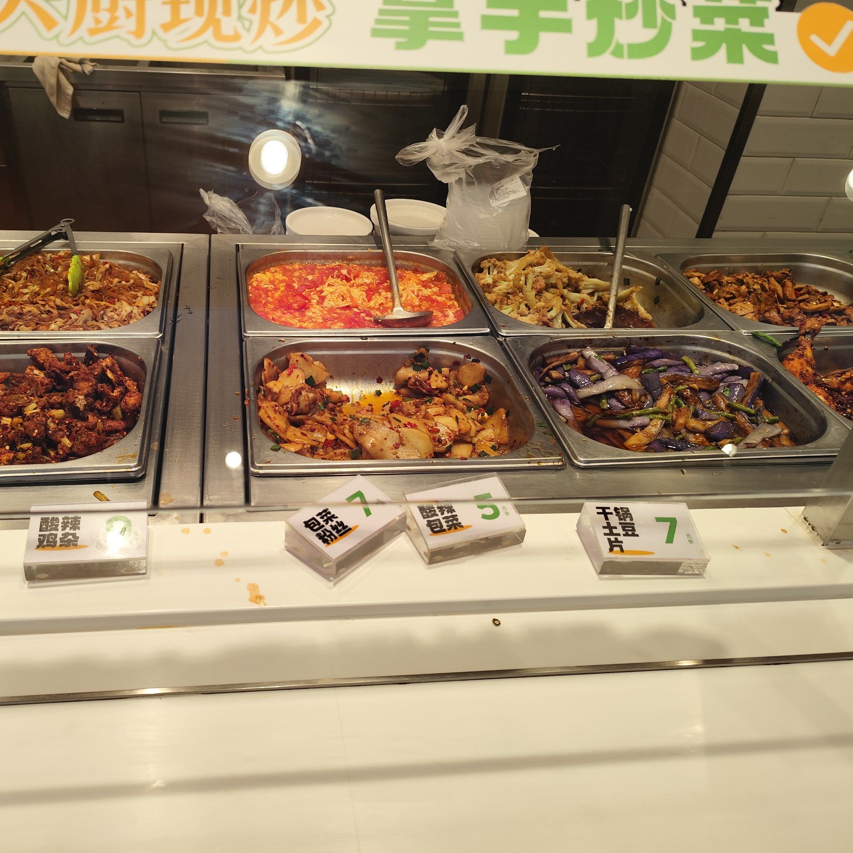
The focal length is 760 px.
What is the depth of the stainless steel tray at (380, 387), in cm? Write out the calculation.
Opposite edges: (248, 431), (548, 429)
Real size: about 35.1 cm
Apparent size = sqrt((548 - 248)^2 + (431 - 429)^2) = 300 px
Depth = focal length * real size / apparent size = 760 * 35.1 / 300 = 88.9 cm
